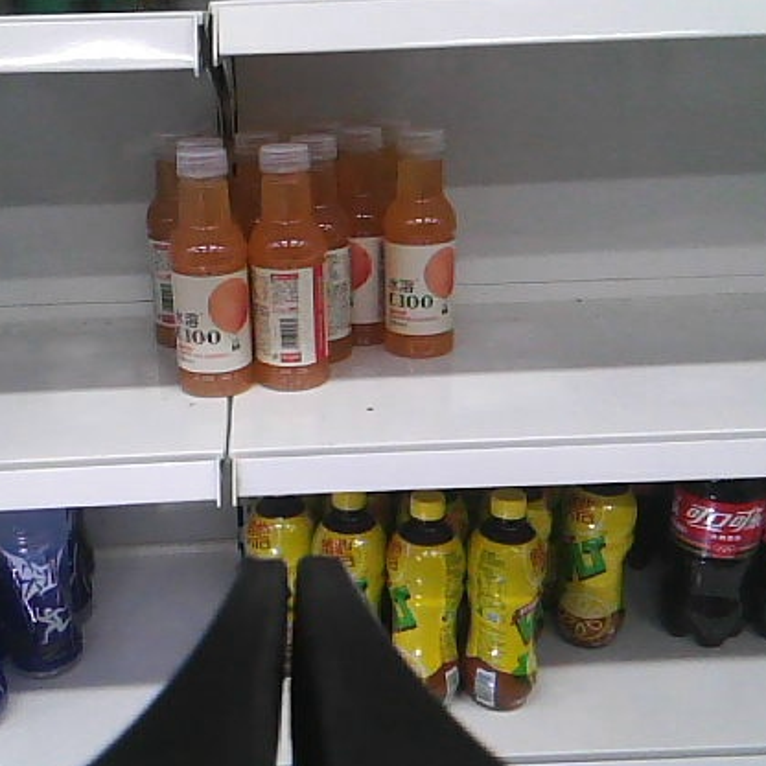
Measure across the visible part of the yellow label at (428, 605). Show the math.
Physical size ≈ 5.6 cm
Edges: (393, 605), (457, 605)
Apparent size = 457 - 393 = 64 px
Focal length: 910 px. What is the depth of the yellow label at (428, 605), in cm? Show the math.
Distance = focal length × physical size / apparent size = 910 × 5.6 / 64 = 79.6 cm
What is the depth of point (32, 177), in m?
0.926
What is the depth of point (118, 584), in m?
1.031
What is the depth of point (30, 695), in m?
0.873
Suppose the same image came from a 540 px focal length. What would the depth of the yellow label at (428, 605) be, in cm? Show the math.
Distance = focal length × physical size / apparent size = 540 × 5.6 / 64 = 47.2 cm
